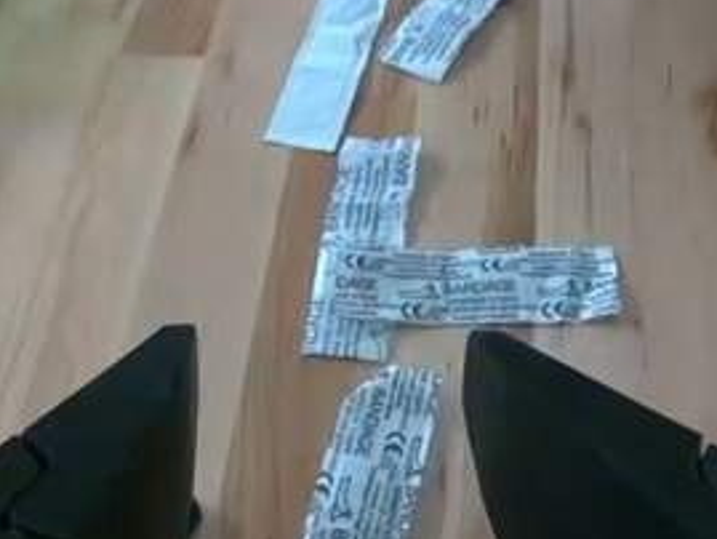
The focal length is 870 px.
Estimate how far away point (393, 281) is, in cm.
28.2
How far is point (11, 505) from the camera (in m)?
0.06
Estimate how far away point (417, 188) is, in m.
0.30
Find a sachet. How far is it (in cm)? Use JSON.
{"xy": [363, 521], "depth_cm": 23.9}
